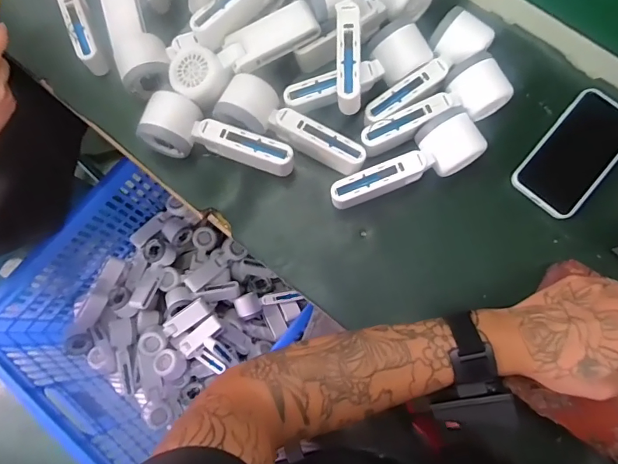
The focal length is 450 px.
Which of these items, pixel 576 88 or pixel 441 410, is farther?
pixel 576 88

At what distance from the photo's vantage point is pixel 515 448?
44.6 cm

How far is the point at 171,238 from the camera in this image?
1039 mm

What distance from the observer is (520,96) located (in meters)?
0.517

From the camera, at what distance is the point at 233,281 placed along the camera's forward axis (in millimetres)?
1042

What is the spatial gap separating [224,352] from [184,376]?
0.364 ft

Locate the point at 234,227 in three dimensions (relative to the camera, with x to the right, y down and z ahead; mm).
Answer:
(-81, -5, 493)

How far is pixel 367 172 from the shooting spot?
18.35 inches

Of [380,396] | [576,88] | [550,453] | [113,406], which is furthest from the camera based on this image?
[113,406]

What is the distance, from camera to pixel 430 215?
1.640 feet

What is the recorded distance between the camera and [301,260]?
483 mm

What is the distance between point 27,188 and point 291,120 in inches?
22.43

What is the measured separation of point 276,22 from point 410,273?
0.305 metres

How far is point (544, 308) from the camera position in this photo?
1.265 ft

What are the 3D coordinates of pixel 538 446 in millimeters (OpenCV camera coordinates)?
(226, 211, 445)

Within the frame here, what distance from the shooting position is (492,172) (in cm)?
50.0

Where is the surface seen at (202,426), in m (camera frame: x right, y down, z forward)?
(-0.077, 0.140, 0.327)

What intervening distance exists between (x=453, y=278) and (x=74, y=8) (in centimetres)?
51.5

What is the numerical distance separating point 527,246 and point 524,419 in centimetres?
17.6

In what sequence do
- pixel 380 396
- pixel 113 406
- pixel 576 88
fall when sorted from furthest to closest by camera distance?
pixel 113 406 > pixel 576 88 > pixel 380 396

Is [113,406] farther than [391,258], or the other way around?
[113,406]

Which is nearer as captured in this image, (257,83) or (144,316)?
(257,83)

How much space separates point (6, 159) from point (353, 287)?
640 millimetres
